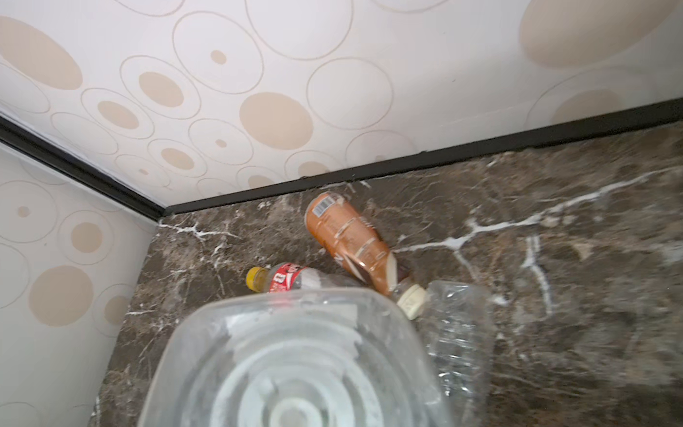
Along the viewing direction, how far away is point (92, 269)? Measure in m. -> 0.598 m
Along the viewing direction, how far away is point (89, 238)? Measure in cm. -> 60.0 cm
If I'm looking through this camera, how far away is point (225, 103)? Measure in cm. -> 42.7 cm
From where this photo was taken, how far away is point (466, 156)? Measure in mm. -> 421 mm
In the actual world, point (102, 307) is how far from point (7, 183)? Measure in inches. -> 10.7 in
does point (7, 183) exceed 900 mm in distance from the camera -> no
